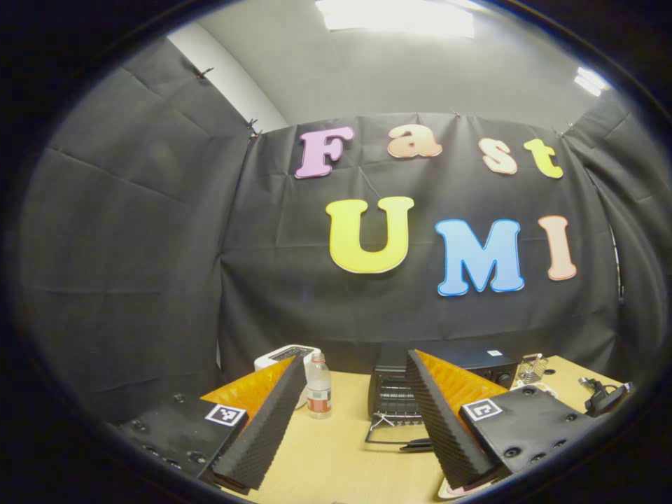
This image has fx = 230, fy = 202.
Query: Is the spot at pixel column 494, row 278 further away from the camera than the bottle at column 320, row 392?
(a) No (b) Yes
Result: (b)
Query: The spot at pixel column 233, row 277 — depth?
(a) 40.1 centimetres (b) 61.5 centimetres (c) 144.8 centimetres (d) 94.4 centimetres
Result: (d)
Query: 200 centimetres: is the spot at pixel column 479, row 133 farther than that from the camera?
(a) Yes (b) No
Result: (b)
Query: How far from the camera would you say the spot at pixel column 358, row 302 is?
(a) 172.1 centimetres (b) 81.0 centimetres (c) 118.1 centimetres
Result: (b)
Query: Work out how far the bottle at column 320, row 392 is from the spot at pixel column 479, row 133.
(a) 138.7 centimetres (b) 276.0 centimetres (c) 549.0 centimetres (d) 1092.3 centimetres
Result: (a)
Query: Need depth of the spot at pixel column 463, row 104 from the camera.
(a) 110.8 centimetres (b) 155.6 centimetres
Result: (b)
